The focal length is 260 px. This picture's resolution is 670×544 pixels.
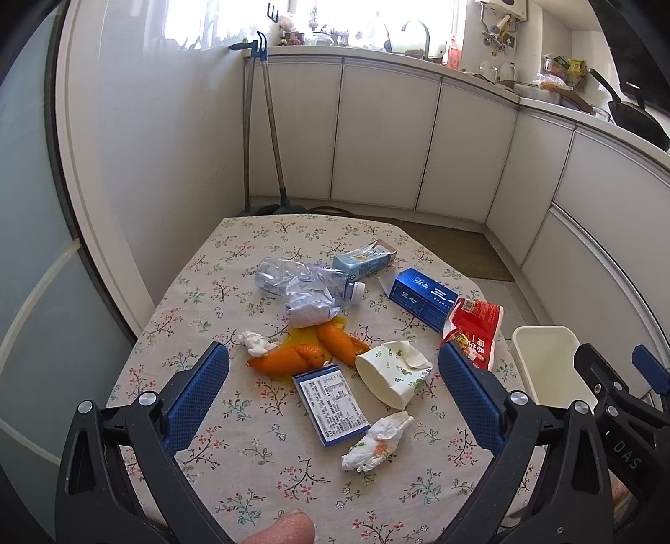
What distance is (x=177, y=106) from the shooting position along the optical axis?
18.59 inches

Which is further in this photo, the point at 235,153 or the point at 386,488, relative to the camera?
the point at 235,153

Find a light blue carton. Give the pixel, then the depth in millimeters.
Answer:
(364, 262), 449 millimeters

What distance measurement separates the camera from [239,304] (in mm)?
400

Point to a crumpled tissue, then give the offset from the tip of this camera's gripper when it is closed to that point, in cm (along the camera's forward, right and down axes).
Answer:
(375,442), offset (9.9, 4.3, 14.4)

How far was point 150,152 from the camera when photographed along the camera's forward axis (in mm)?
432

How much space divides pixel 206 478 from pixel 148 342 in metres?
0.23

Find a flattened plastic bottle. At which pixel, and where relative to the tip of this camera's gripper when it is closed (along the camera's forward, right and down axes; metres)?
(277, 278), offset (0.278, -0.092, -0.026)

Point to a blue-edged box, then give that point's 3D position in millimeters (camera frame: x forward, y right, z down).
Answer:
(331, 404), at (268, -4, 149)

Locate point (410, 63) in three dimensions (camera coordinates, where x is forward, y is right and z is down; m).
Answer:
(0.721, 0.293, -0.813)

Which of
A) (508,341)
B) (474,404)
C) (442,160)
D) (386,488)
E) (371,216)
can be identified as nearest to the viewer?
(474,404)

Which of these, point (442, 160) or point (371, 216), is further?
point (371, 216)

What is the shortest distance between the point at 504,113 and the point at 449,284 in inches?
37.48

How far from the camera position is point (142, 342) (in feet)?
1.02

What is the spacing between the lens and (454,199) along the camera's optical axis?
110.4 cm

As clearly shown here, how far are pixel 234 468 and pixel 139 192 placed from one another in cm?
55.3

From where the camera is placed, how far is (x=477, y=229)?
3.954 feet

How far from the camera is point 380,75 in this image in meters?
0.78

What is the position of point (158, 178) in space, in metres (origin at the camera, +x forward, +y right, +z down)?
(0.490, -0.427, -0.232)

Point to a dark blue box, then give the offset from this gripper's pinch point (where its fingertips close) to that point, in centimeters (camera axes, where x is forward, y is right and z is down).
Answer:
(423, 297), offset (26.2, 14.1, 0.4)

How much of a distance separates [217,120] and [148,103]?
1.180 feet

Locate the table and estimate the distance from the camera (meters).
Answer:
(268,473), 0.211 meters

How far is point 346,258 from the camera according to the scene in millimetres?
457
